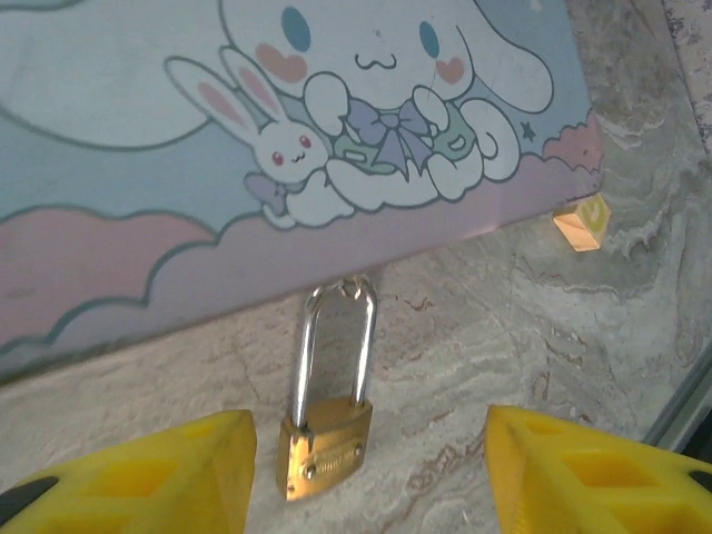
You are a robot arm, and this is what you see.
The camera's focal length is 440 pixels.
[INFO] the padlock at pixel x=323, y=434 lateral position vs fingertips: 1.3 centimeters left.
